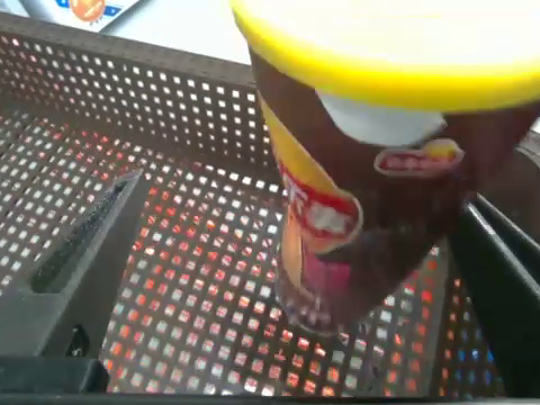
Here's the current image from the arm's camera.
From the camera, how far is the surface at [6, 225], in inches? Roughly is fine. 12 inches
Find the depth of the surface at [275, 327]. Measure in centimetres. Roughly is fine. 24 centimetres
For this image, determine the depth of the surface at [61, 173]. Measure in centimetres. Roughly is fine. 32 centimetres
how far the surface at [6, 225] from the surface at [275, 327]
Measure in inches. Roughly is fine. 9 inches
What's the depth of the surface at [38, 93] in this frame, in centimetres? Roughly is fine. 33 centimetres
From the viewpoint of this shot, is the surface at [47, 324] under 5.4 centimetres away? no
